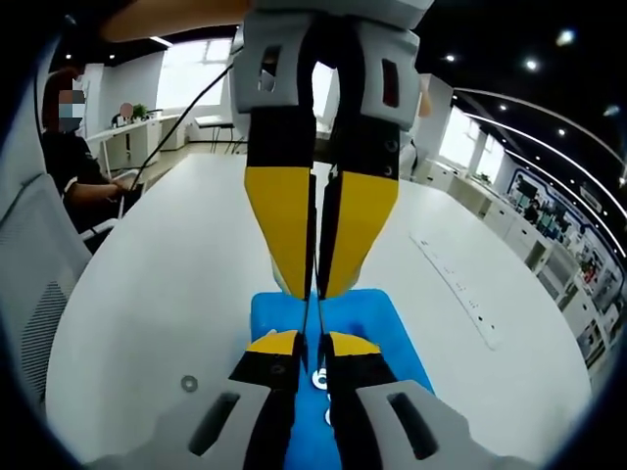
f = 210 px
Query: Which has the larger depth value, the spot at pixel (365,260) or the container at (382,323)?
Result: spot at pixel (365,260)
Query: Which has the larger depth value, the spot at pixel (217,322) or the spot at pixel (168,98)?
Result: spot at pixel (168,98)
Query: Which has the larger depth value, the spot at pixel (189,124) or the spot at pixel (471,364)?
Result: spot at pixel (189,124)
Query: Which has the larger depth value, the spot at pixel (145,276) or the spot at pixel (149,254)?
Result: spot at pixel (149,254)
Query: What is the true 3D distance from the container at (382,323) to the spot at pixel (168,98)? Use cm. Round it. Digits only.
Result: 524
